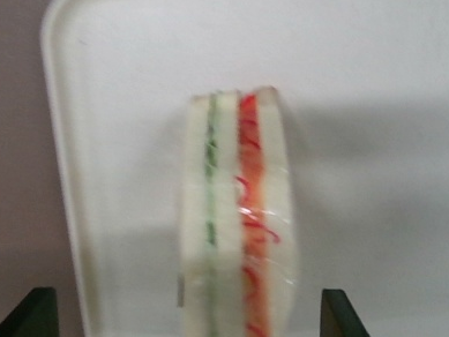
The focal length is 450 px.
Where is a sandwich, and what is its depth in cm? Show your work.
Position in the image: (237, 249)
Edges: (179, 251), (298, 251)
Apparent size = 298 - 179 = 119 px
True size ≈ 4.7 cm
Distance from the camera = focal length · true size / apparent size = 450 · 4.7 / 119 = 17.8 cm
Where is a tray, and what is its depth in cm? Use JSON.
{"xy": [431, 99], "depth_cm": 24.4}
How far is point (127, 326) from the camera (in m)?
0.283
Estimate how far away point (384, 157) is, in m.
0.252
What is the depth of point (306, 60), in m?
0.243
